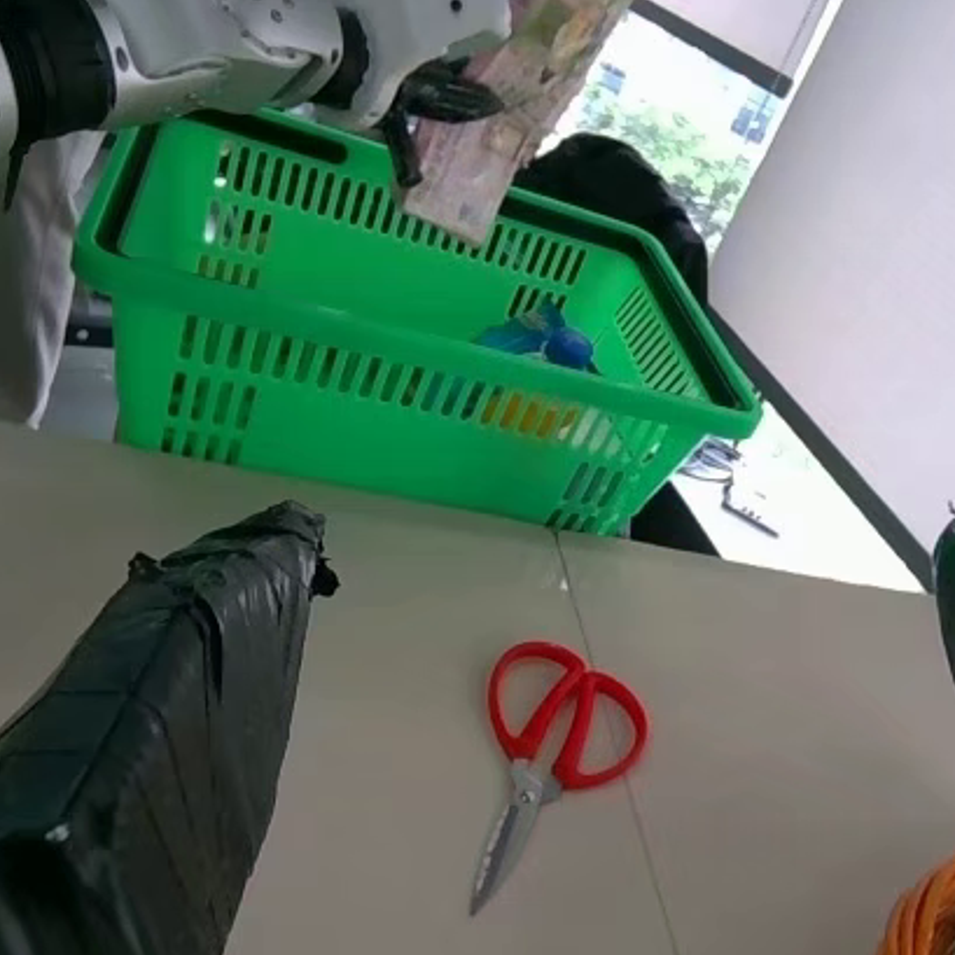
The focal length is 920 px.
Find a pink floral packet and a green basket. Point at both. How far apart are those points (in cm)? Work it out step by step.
Pink floral packet: pixel (535, 38), depth ≈ 47.3 cm
Green basket: pixel (407, 367), depth ≈ 49.0 cm
Gap in the image plane ≈ 18.2 cm
Depth gap = 49.0 - 47.3 = 1.7 cm
Distance = sqrt(gap in the image plane^2 + depth gap^2) = sqrt(18.2^2 + 1.7^2) = 18.3 cm
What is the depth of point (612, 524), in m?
0.622
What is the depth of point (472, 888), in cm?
37.5
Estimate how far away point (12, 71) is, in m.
0.297
